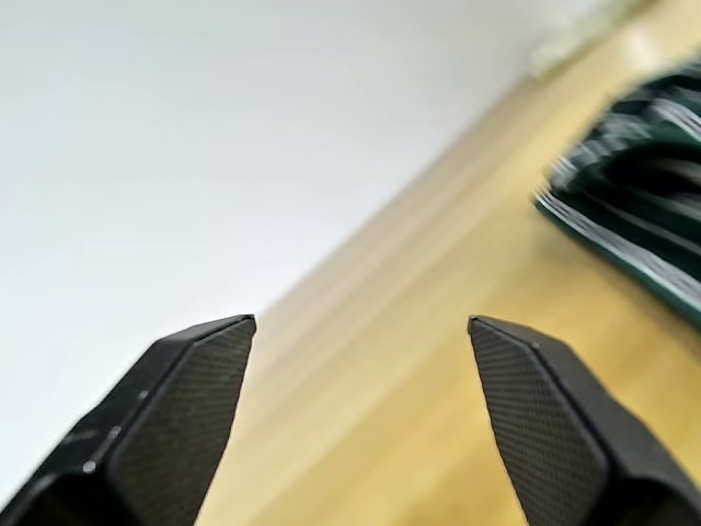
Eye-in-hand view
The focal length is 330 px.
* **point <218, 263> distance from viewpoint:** 22.4in.
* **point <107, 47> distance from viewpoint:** 17.5in.
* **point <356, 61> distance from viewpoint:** 22.4in.
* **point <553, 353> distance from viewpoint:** 2.6in.
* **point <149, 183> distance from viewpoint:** 20.0in.
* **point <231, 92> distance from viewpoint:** 20.4in.
